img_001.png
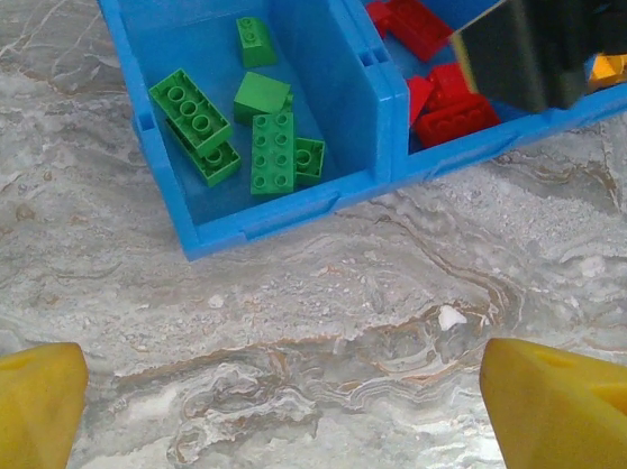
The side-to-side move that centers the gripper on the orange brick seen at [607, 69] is 291 mm right.
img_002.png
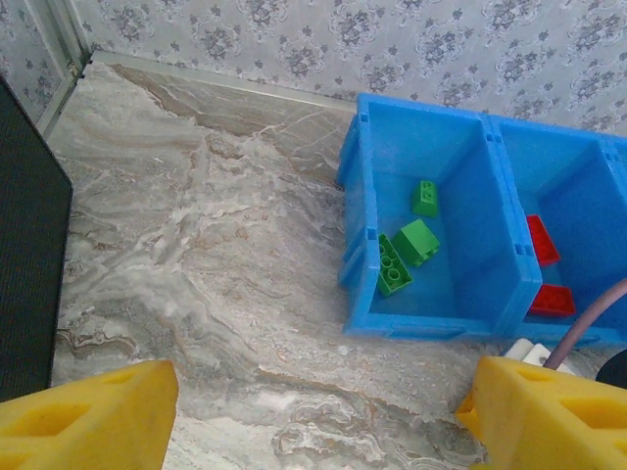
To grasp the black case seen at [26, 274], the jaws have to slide left.
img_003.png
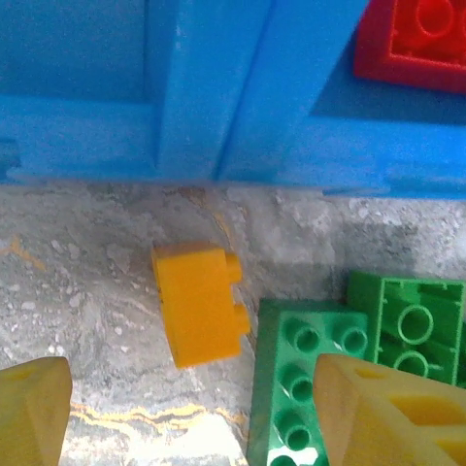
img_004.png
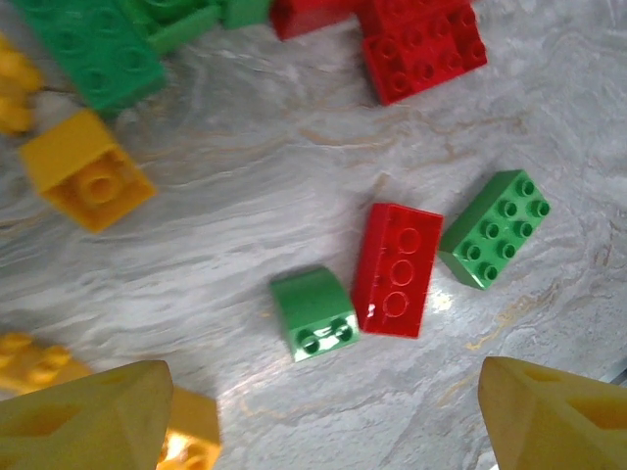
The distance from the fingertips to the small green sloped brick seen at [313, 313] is 79 mm.
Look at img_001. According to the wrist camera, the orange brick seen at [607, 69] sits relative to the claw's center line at 10 mm up.
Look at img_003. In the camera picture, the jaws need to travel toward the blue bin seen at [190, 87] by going up.
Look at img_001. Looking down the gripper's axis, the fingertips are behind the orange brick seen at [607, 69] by 336 mm.
